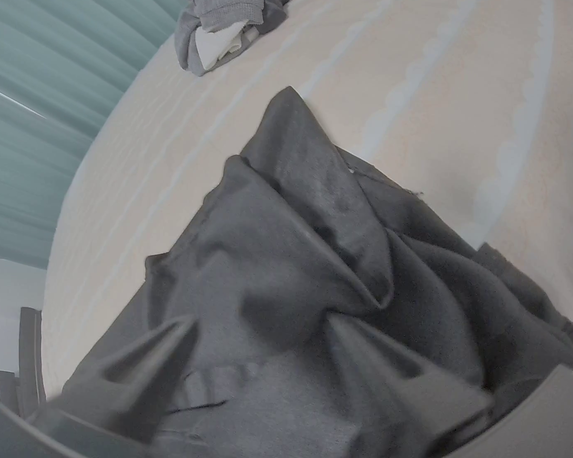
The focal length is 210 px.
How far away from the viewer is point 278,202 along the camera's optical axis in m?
0.114

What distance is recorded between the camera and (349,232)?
4.03 inches

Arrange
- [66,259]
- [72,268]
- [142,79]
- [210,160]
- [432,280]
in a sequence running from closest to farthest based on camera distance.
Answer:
[432,280] → [210,160] → [72,268] → [66,259] → [142,79]

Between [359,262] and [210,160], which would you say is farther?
[210,160]

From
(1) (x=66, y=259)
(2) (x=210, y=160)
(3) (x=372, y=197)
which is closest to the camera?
(3) (x=372, y=197)

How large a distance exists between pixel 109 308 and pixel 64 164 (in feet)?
5.441

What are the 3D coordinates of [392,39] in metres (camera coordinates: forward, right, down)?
(0.127, 0.092, -0.148)

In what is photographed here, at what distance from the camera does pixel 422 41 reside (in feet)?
0.375

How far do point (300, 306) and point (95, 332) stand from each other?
34.7 cm

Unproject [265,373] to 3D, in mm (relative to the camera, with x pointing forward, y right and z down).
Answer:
(102, -9, 76)

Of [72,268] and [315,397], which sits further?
[72,268]

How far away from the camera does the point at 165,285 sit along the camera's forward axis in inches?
5.95

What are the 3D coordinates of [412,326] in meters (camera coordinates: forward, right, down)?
(0.081, 0.052, 0.041)

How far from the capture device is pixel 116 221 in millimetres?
280

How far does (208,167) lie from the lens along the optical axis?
0.623 feet

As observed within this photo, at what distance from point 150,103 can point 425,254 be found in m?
0.554

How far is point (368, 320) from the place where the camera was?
3.65 inches

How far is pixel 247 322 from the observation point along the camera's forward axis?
0.107m

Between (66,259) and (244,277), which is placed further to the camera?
(66,259)

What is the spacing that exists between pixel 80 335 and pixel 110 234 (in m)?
0.216

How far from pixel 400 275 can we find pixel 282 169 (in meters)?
0.087

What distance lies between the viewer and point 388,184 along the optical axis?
4.25 inches

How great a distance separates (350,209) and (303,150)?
49mm
